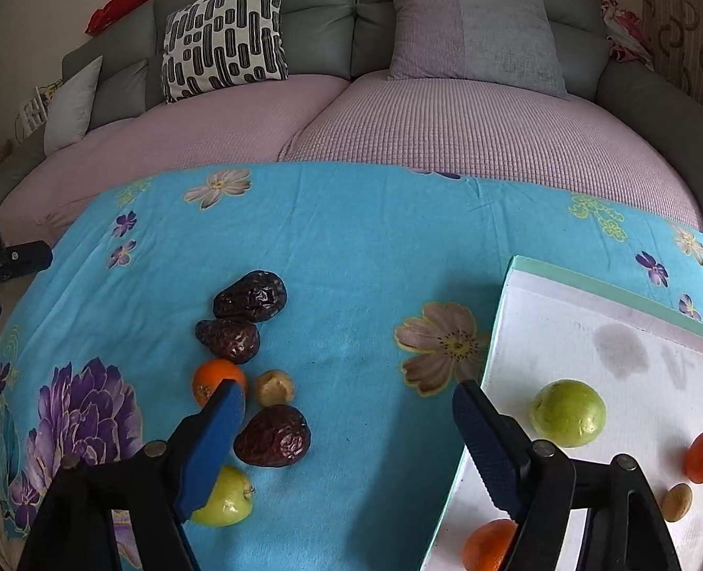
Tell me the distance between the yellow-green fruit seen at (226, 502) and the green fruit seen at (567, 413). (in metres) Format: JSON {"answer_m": 0.184}
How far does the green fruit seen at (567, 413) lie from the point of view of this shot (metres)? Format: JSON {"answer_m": 0.129}
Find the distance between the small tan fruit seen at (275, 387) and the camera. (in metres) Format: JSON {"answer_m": 0.178}
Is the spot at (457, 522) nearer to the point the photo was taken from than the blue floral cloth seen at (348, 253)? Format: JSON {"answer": true}
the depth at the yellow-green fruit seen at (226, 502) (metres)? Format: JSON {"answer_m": 0.128}
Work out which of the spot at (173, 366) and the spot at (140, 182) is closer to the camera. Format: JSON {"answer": "spot at (173, 366)"}
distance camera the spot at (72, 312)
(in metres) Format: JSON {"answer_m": 0.248}
